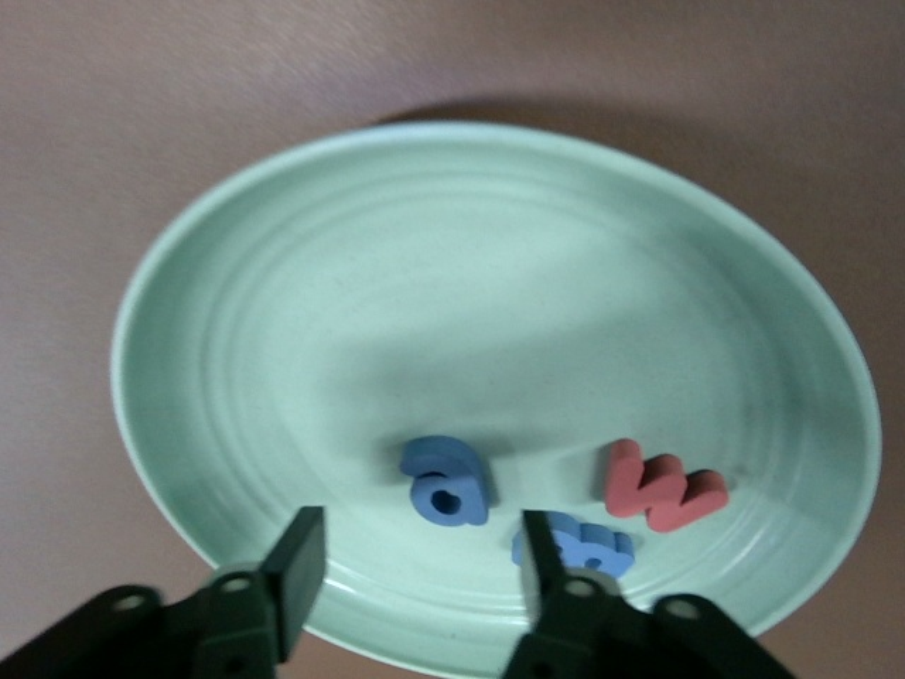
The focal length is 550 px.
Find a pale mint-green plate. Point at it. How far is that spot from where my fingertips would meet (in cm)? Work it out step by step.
Where the fingertips would meet: at (422, 552), depth: about 16.4 cm
Pale mint-green plate: at (283, 326), depth: about 15.8 cm
Forward = object depth - fingertip depth = 15.8 - 16.4 = -0.6 cm
Right of the fingertips: about -4.0 cm
Down from the fingertips: about -6.8 cm
Straight-line distance = sqrt(forward^2 + right^2 + down^2) = sqrt((-0.6)^2 + (-4.0)^2 + (-6.8)^2) = 7.9 cm
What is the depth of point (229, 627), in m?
0.096
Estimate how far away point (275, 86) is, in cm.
12.7
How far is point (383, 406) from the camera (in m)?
0.168
